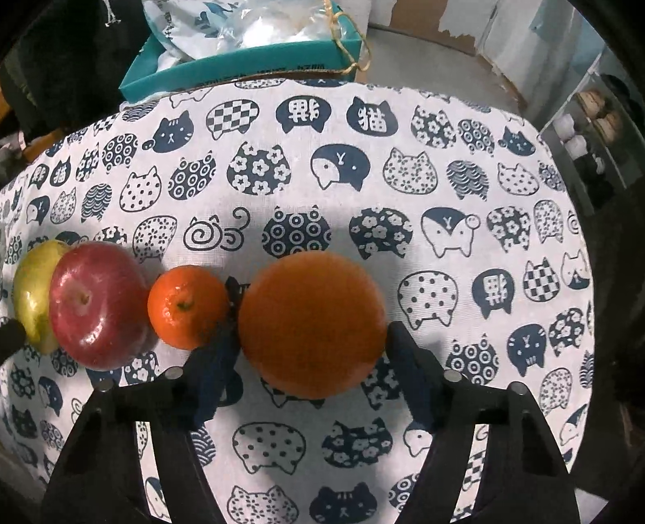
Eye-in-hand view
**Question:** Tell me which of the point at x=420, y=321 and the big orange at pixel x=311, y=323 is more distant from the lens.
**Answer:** The point at x=420, y=321

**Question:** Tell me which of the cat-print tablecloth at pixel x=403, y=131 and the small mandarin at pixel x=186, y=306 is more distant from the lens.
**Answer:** The cat-print tablecloth

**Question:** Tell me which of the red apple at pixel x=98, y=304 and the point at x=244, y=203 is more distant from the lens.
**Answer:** The point at x=244, y=203

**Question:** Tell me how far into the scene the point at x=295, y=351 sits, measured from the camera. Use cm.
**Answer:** 8.9 centimeters

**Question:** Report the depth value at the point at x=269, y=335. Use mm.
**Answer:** 91 millimeters

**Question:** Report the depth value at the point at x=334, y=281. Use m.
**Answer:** 0.095 meters

